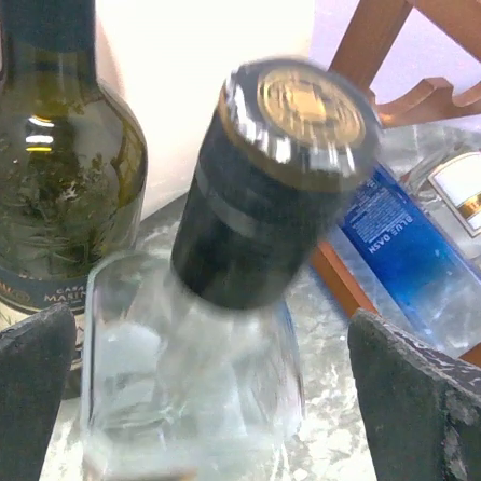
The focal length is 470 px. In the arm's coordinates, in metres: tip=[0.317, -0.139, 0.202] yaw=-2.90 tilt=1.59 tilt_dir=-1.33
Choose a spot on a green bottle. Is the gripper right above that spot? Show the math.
Green bottle: pixel (47, 140)
Where the gripper would land: (134, 478)
Offset right in the image: about -0.062 m
Offset up in the image: about 0.049 m
Image right, in the arm's axes = (cos(yaw), sin(yaw)) = (cos(-2.90), sin(-2.90)) = (-0.971, -0.239)
Image up, in the arm's axes = (-sin(yaw), cos(yaw)) = (0.239, -0.971)
Move = offset right * image right + offset up * image up = -0.062 * (-0.971, -0.239) + 0.049 * (0.239, -0.971) = (0.072, -0.033) m
Goal = tip + move = (0.317, -0.139) + (0.072, -0.033) = (0.389, -0.172) m
Distance to move = sqrt(0.072^2 + (-0.033)^2) = 0.079 m
Lined up (within 0.02 m)? 0.079 >= 0.02, so no
